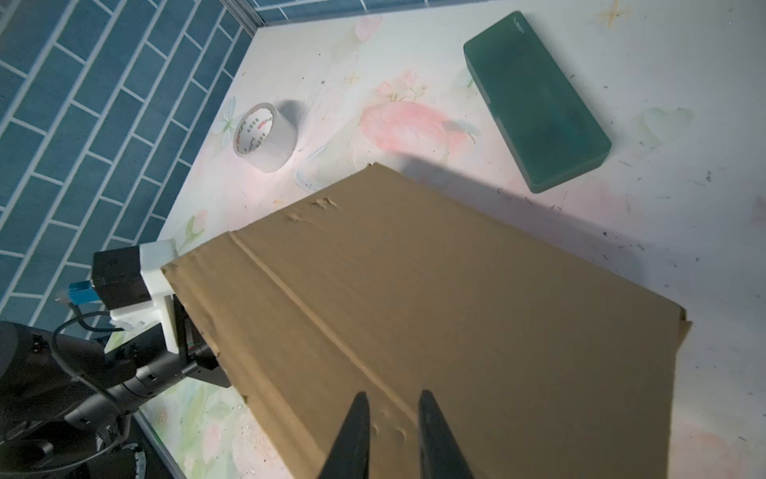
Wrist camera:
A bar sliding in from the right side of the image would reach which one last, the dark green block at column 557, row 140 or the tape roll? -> The tape roll.
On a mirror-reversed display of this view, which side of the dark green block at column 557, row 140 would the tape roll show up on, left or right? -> Right.
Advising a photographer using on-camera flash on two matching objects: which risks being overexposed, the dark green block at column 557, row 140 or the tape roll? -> The dark green block.
